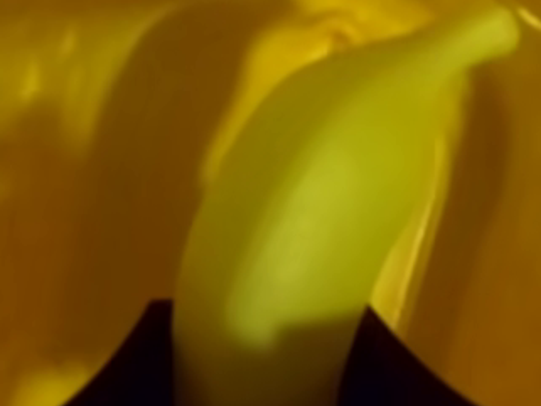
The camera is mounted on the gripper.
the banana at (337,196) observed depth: 10.2 centimeters
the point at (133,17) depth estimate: 18.1 centimeters
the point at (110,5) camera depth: 17.5 centimeters
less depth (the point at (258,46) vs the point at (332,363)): The point at (332,363)
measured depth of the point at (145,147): 19.4 centimeters
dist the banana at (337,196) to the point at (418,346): 12.3 centimeters
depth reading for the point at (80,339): 20.0 centimeters
